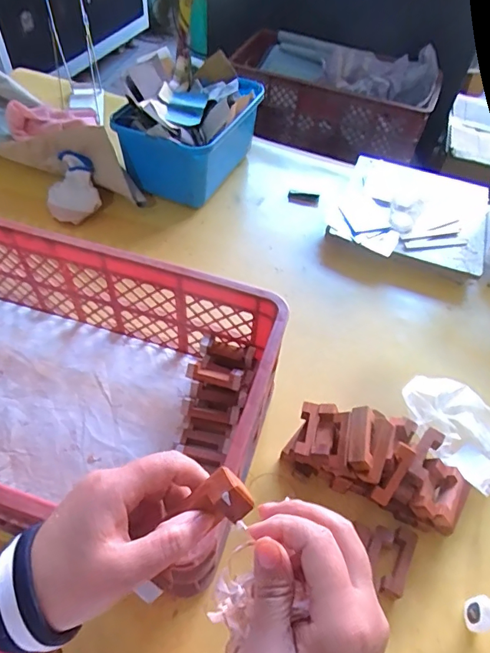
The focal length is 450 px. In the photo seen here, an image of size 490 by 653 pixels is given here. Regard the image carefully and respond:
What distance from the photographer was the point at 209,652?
485 mm

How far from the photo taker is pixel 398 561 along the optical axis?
0.534 meters

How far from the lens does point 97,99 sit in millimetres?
1179

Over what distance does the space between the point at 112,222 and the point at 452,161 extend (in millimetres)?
1097

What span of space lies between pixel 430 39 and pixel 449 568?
1.416 metres

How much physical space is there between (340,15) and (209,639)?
174.4 cm

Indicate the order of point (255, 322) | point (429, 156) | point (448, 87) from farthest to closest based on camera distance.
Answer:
point (429, 156) > point (448, 87) > point (255, 322)

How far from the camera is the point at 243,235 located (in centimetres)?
88.7

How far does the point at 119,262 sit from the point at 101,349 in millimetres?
171

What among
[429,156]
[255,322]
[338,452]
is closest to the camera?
[338,452]

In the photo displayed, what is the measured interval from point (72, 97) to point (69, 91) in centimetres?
1.9

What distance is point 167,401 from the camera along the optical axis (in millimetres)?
651

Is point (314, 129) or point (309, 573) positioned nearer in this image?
point (309, 573)

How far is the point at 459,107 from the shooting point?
4.977ft

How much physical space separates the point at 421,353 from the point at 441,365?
0.118ft

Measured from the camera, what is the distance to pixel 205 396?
622 millimetres

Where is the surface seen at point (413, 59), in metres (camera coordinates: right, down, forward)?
(0.501, -0.797, 1.342)

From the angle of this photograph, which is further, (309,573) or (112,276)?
(112,276)

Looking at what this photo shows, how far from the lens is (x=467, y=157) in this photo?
1408 millimetres

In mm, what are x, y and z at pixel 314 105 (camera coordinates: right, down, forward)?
(211, -670, 1362)

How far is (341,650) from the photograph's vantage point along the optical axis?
0.192 meters

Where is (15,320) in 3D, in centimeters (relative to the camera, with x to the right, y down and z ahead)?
(-36.6, -1.0, 71.7)

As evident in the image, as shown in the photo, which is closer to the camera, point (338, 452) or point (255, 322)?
point (338, 452)
